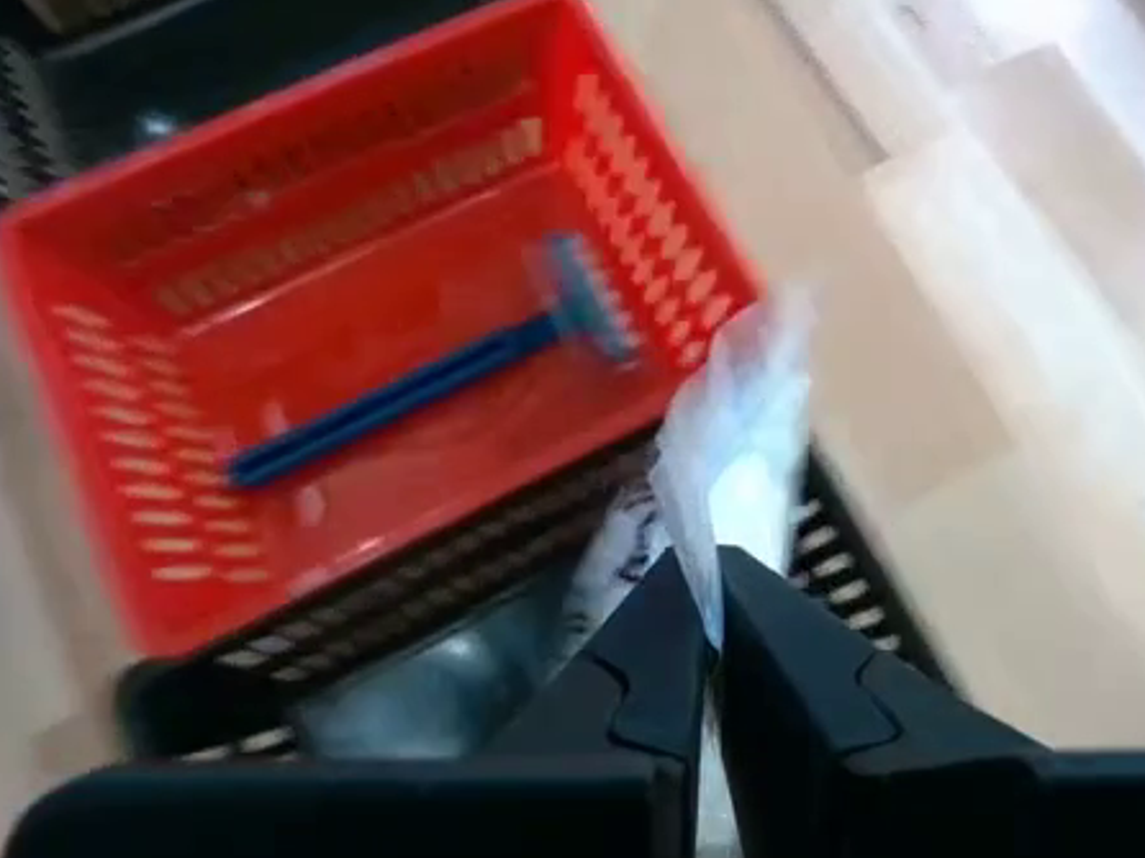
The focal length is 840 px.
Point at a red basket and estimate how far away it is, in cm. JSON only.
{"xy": [260, 265], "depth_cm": 23.7}
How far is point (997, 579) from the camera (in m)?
0.231
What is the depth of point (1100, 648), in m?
0.226
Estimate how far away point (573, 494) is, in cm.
19.3
